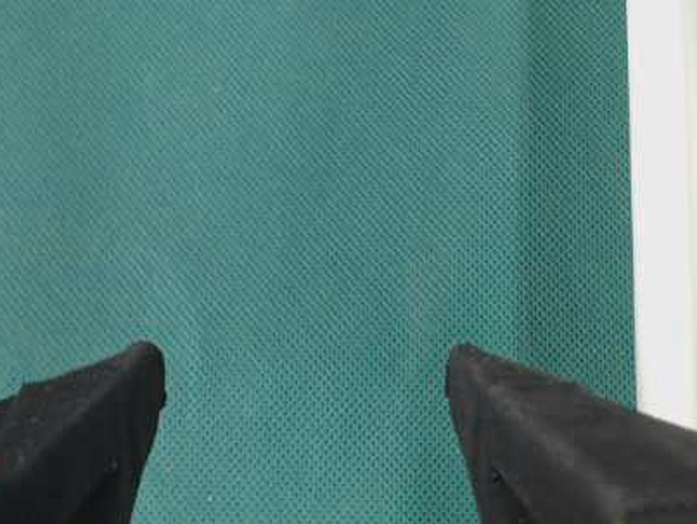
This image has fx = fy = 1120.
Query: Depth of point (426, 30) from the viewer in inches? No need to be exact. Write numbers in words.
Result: ten inches
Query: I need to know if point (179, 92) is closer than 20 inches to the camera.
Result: yes
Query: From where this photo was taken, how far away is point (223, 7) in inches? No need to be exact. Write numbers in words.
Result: ten inches
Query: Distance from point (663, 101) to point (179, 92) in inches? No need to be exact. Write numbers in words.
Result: four inches
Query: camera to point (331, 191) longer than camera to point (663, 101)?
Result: yes
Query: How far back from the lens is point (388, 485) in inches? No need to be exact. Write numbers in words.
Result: nine inches
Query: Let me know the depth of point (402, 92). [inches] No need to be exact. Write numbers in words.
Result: ten inches
